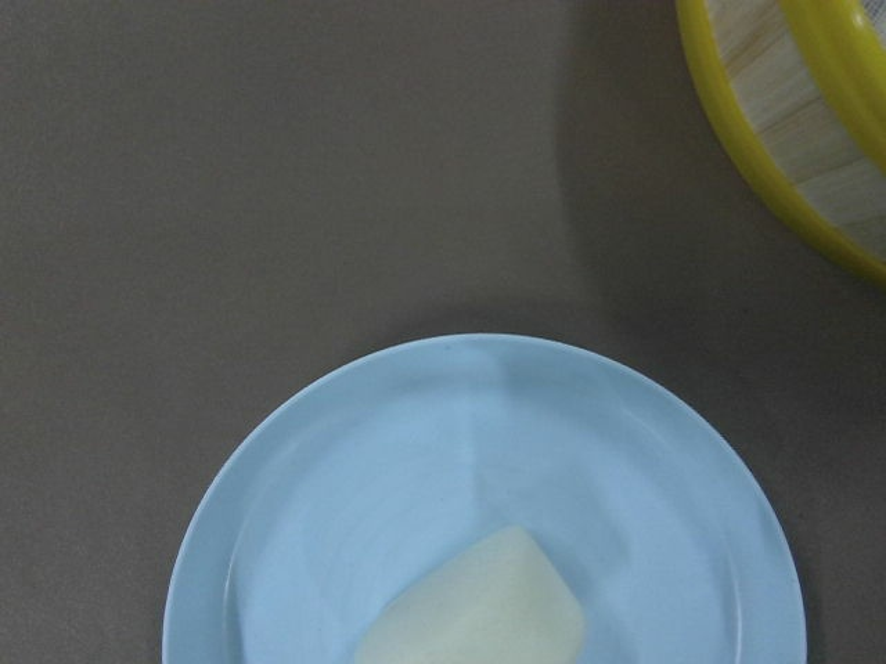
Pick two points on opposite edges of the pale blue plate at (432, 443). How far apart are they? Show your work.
True size ≈ 15.6 cm
Edges: (204, 499), (764, 499)
Apparent size = 764 - 204 = 560 px
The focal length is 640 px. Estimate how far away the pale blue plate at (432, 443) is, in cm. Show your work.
Depth = focal length * true size / apparent size = 640 * 15.6 / 560 = 17.8 cm
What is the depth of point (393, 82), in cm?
20.2
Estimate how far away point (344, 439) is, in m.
0.192
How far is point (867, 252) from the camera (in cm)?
18.0
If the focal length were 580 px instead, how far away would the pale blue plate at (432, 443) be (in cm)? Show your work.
Depth = focal length * true size / apparent size = 580 * 15.6 / 560 = 16.2 cm
